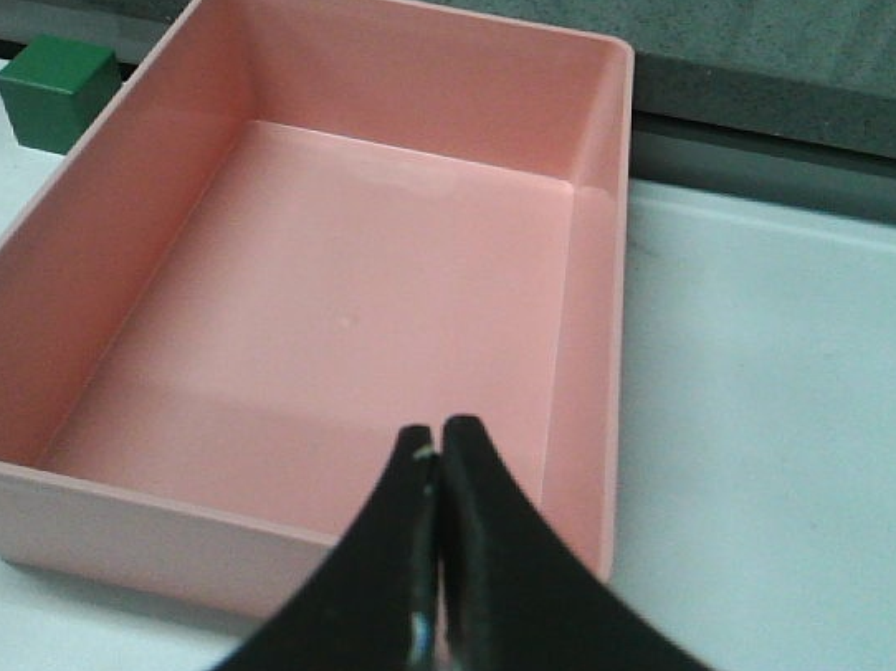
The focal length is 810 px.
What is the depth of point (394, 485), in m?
0.093
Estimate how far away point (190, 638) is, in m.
0.315
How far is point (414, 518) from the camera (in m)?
0.086
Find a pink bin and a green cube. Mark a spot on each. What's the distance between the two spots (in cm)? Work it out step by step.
Pink bin: at (242, 531), depth ≈ 24.9 cm
Green cube: at (57, 90), depth ≈ 46.5 cm
Difference in the image plane ≈ 23.7 cm
Depth difference = 46.5 - 24.9 = 21.6 cm
Distance = sqrt(difference in the image plane^2 + depth difference^2) = sqrt(23.7^2 + 21.6^2) = 32.1 cm
